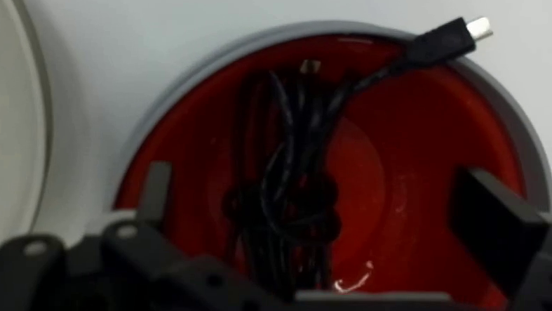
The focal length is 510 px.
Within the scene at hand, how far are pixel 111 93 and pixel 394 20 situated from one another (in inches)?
5.58

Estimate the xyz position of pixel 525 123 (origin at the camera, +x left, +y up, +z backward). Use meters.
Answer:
(-0.092, 0.012, -0.202)

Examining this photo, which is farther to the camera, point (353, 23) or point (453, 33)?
point (353, 23)

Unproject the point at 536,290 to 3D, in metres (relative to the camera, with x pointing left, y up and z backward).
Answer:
(-0.044, -0.023, -0.096)

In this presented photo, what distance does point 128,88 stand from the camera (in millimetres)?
237

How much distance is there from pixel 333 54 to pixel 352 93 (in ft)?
0.05

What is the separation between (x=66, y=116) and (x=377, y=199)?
15.5 centimetres

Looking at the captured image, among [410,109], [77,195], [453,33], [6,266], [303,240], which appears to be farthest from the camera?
[77,195]

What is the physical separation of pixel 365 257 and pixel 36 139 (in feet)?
0.54

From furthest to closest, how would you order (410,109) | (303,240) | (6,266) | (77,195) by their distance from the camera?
(77,195) > (410,109) > (303,240) > (6,266)

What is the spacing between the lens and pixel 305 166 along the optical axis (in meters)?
0.18

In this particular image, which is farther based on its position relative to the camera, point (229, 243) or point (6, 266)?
point (229, 243)

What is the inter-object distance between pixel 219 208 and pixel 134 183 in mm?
53

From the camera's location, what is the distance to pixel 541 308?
0.300 feet

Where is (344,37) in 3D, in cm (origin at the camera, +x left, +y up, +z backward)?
(-2.3, 4.0, -17.5)

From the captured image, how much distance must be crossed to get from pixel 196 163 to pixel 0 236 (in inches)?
3.52

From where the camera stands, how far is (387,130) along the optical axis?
24.1 cm

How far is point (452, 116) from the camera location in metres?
0.21

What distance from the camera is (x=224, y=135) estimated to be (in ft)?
0.69

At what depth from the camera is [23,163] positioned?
0.666 ft

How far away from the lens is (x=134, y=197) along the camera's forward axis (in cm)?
18.1

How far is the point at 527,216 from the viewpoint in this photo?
0.442ft
